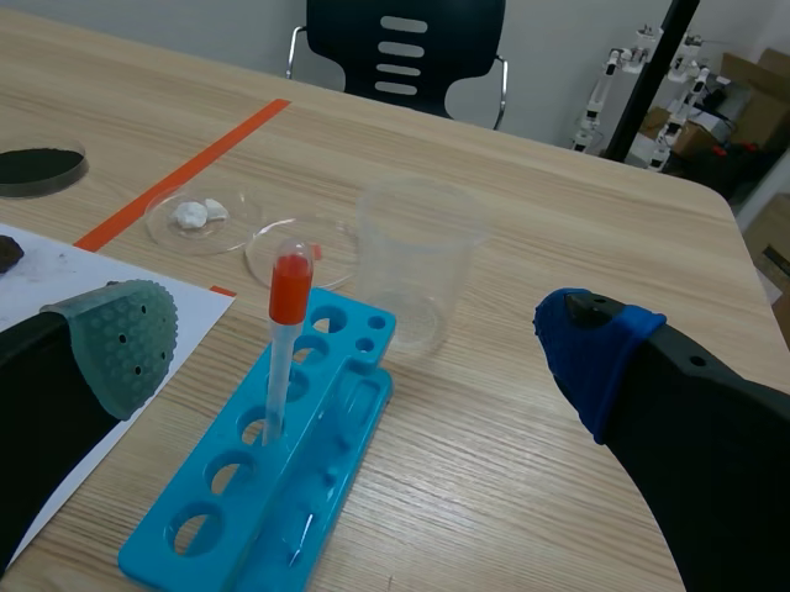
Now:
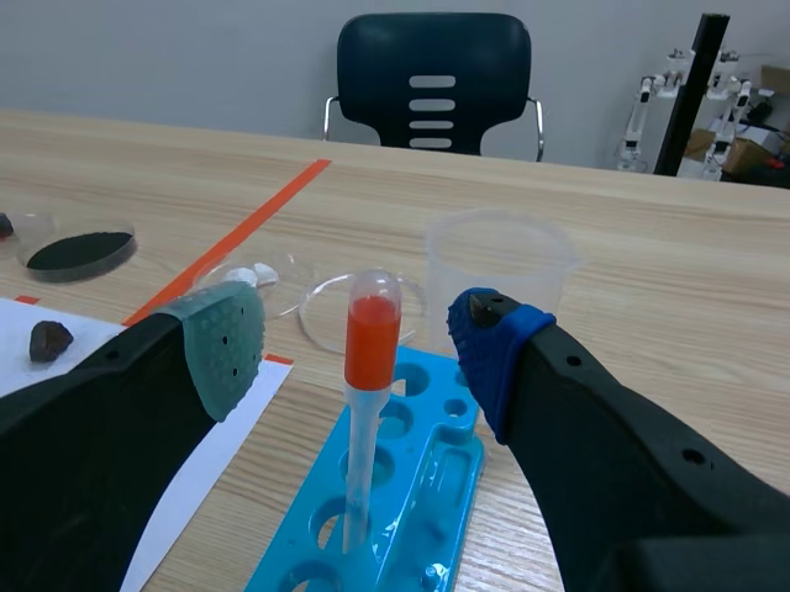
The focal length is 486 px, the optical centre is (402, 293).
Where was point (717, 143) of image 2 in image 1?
[670, 125]
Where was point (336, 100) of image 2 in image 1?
[303, 30]
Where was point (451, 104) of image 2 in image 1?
[420, 51]
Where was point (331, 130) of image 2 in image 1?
[295, 61]
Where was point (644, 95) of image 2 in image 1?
[611, 67]
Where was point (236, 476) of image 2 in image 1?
[177, 388]
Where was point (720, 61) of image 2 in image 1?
[684, 43]
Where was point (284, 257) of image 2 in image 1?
[235, 195]
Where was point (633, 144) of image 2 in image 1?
[594, 115]
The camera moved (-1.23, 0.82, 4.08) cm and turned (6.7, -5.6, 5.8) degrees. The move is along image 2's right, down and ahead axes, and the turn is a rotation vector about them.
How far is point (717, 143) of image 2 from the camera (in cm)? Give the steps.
In image 1: (670, 125)
Lens distortion: small
With the camera's turn undone = (670, 125) rotated by (-6.7, 5.6, -5.8) degrees = (708, 150)
Parallax in x = 708 - 717 = -9 px, too small to triangulate
Depth by eye ≈ 162.2 cm
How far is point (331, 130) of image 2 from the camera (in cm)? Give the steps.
In image 1: (295, 61)
Lens distortion: small
With the camera's turn undone = (295, 61) rotated by (-6.7, 5.6, -5.8) degrees = (329, 139)
Parallax in y = 139 - 130 = 9 px, too small to triangulate
Depth by eye ≈ 120.6 cm
